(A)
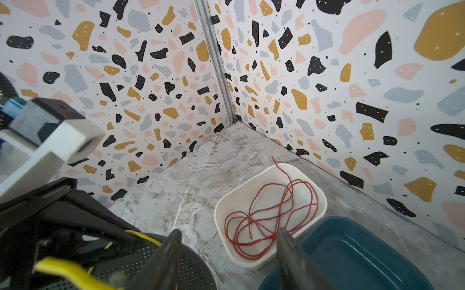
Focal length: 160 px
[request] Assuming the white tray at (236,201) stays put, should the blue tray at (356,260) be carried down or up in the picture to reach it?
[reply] up
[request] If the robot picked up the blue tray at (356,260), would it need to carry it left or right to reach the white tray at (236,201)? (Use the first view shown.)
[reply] left
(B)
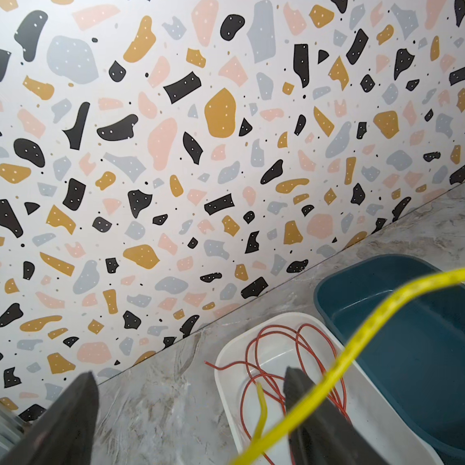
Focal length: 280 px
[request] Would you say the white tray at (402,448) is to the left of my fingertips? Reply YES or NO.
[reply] NO
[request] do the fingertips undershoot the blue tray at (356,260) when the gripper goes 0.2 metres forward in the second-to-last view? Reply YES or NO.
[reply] NO
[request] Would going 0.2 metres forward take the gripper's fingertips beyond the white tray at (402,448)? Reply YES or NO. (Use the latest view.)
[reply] YES
